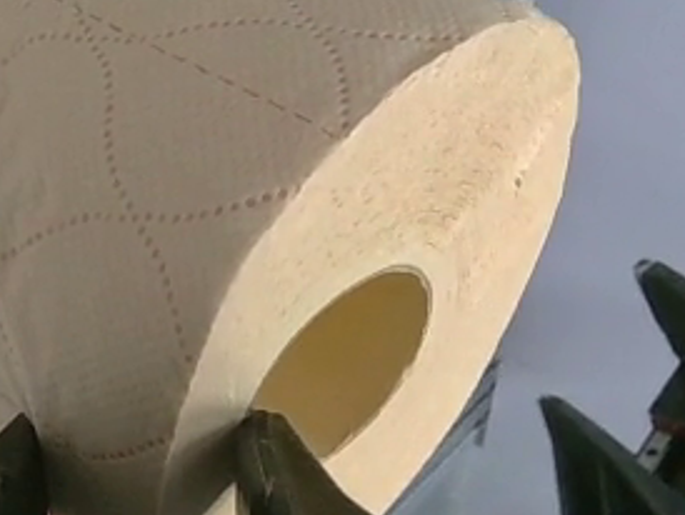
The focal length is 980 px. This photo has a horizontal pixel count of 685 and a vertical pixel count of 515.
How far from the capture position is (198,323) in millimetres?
114

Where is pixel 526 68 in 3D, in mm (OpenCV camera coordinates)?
(26, -27, 148)

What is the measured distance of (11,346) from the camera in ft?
0.418

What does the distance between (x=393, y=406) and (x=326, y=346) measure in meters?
0.017

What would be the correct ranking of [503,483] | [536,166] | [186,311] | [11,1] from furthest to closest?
1. [503,483]
2. [536,166]
3. [11,1]
4. [186,311]

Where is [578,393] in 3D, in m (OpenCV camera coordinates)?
(0.194, 0.114, 0.849)

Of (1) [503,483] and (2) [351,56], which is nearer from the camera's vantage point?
(2) [351,56]

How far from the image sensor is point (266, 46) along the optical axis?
0.126m

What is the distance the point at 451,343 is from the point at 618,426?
702 mm

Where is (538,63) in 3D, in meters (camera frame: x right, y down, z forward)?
(0.028, -0.028, 0.151)

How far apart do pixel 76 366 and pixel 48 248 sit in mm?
16

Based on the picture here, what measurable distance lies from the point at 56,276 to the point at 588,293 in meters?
0.724

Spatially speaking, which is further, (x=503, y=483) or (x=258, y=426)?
(x=503, y=483)

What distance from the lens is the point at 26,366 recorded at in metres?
0.126

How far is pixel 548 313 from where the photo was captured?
83.2 centimetres

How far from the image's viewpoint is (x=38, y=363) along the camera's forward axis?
0.410ft

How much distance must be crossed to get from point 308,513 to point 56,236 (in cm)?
5.0

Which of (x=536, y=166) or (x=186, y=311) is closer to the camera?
(x=186, y=311)

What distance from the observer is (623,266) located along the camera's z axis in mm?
788

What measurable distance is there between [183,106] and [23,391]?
0.044 m

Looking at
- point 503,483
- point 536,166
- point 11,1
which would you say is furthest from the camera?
point 503,483

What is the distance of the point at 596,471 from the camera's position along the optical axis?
482 millimetres

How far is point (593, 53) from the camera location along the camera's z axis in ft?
2.424
